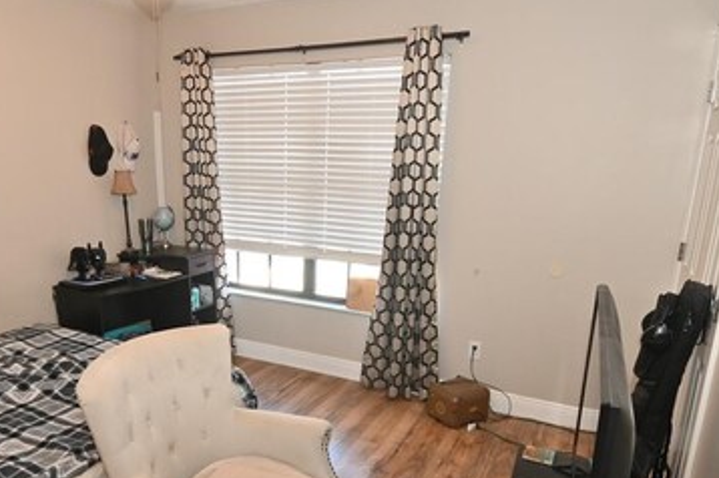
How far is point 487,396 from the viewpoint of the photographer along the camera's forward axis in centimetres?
322

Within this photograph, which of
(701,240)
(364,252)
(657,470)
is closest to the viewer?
(657,470)

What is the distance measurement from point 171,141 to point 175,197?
0.43 metres

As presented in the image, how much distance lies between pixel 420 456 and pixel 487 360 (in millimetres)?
841

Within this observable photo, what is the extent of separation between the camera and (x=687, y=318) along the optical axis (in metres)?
1.93

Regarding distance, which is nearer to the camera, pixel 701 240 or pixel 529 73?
pixel 701 240

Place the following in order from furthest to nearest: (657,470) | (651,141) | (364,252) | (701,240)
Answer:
(364,252) → (651,141) → (701,240) → (657,470)

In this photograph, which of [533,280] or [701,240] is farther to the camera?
[533,280]

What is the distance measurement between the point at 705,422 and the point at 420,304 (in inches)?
67.0

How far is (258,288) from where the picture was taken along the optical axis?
13.8ft

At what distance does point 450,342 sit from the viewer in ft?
11.5

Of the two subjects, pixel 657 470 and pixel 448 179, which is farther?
pixel 448 179

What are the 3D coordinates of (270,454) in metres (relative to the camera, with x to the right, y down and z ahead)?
(-0.35, 0.85, 2.01)

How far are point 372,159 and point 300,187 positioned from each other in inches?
22.5

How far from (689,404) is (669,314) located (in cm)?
46

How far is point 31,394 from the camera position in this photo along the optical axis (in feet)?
7.01

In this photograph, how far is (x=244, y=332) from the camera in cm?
417

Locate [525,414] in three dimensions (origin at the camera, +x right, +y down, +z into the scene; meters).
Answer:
(0.99, 1.08, 3.35)

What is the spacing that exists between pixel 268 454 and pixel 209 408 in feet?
0.97

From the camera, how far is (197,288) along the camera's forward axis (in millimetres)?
3912

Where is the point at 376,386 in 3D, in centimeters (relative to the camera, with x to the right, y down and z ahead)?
(10, 101, 361)

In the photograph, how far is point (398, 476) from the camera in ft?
8.66

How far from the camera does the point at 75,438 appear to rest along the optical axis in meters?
1.84
